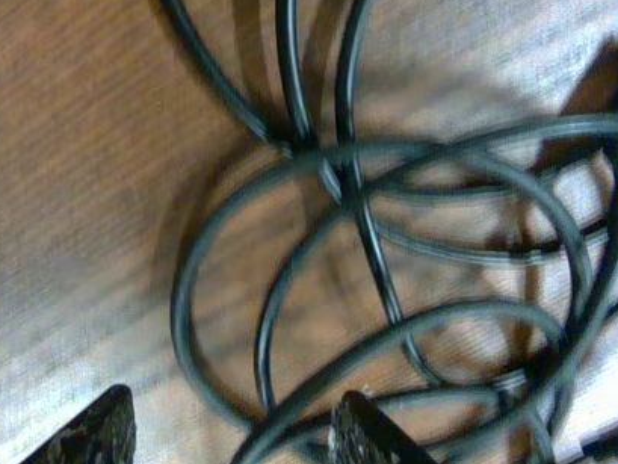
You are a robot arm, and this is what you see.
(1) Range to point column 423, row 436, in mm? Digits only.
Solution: 144
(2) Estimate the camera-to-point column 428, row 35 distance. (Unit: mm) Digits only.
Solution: 99
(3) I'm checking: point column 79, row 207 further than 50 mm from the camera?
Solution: Yep.
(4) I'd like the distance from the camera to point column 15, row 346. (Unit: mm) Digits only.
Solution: 104
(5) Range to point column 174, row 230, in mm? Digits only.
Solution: 102
